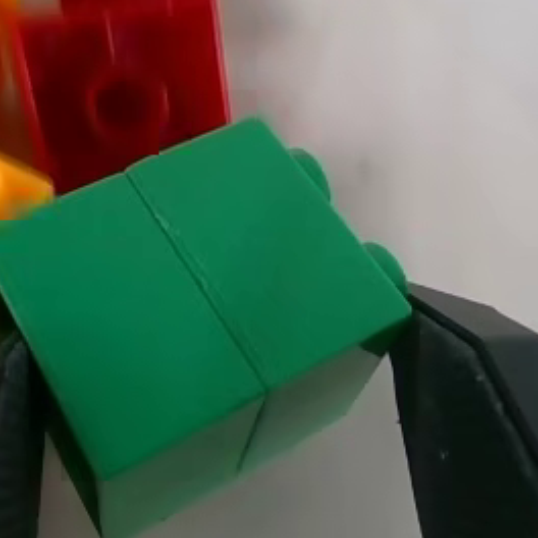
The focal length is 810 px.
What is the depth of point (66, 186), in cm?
12.0
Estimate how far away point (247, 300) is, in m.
0.091
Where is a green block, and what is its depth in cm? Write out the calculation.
Position in the image: (153, 384)
Opposite edges: (51, 386), (212, 311)
Size in pixels = √((212 - 51)² + (386 - 311)²) = 178 px
True size ≈ 1.9 cm
Depth = focal length × true size / size in pixels = 810 × 1.9 / 178 = 8.6 cm
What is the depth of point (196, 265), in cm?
9.3
